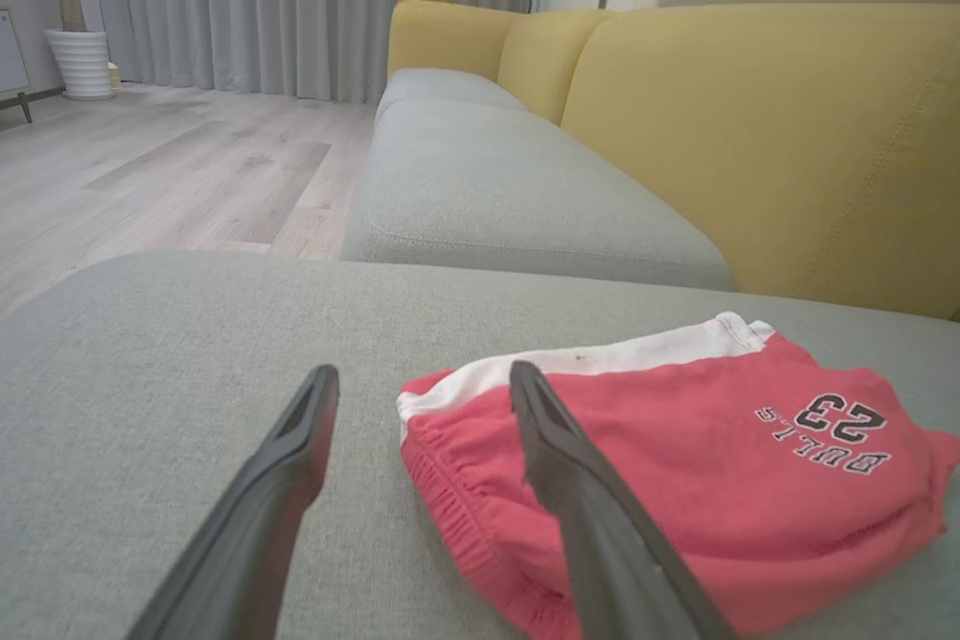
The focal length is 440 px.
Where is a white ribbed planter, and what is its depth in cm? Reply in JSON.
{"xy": [79, 50], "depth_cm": 243.9}
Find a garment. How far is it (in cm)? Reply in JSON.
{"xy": [774, 459], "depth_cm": 20.4}
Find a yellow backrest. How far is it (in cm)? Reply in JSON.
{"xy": [790, 114], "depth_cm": 58.0}
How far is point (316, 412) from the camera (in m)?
0.09
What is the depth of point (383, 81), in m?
3.30
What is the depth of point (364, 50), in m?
3.18
